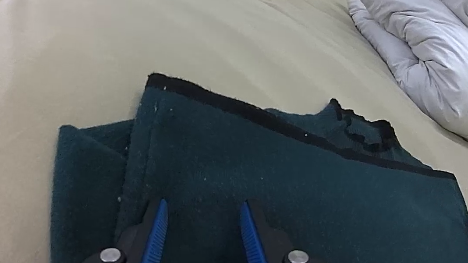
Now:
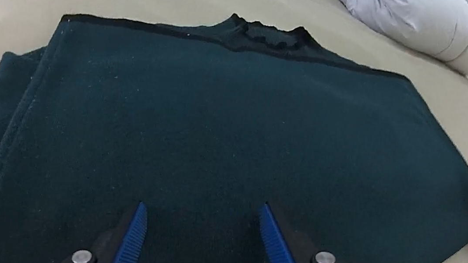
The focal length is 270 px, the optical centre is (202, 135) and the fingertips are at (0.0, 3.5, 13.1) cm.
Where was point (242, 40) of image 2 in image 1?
[344, 139]
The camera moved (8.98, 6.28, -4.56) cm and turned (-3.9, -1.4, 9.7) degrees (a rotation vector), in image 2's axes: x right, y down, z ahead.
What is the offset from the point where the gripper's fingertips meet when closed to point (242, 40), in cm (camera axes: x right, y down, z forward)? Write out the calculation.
In image 1: (344, 139)
Lens distortion: too large to triangulate
Estimated depth ≈ 25.4 cm
Right of the camera ≈ 4.0 cm
Down from the camera ≈ -9.4 cm
Offset = (right, down, depth) - fingertips = (4.0, -9.4, 25.4) - (0.0, 3.5, 13.1) = (4.0, -12.9, 12.3) cm
Would the fingertips close on that exact spot? no
